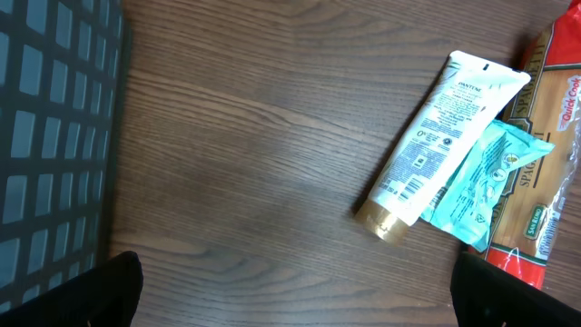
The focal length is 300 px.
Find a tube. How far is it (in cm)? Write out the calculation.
Pixel: (478, 84)
Opposite edges: (364, 224), (493, 63)
Span in the image = √((493 - 364)² + (224 - 63)²) = 206 px
Physical span ≈ 20.8 cm
Distance = focal length · physical span / span in the image = 300 · 20.8 / 206 = 30.3 cm
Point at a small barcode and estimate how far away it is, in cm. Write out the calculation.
Pixel: (414, 184)
Opposite edges: (399, 199), (418, 181)
Span in the image = √((418 - 399)² + (199 - 181)²) = 26 px
Physical span ≈ 2.5 cm
Distance = focal length · physical span / span in the image = 300 · 2.5 / 26 = 28.8 cm
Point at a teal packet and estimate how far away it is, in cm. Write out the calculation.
Pixel: (507, 148)
Opposite edges: (452, 233), (521, 129)
Span in the image = √((521 - 452)² + (233 - 129)²) = 125 px
Physical span ≈ 11.8 cm
Distance = focal length · physical span / span in the image = 300 · 11.8 / 125 = 28.3 cm
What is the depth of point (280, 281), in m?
0.31
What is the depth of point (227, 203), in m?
0.31
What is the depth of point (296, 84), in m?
0.31
